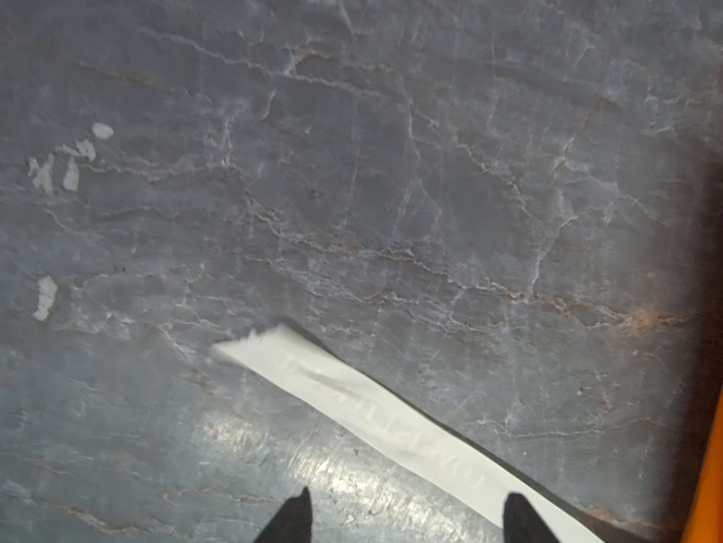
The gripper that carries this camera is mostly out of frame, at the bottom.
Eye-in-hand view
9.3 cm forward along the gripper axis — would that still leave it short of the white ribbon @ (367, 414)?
nope
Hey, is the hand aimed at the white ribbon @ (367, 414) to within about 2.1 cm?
nope
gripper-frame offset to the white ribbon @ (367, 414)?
1.3 cm to the left, 2.8 cm down, 7.1 cm forward
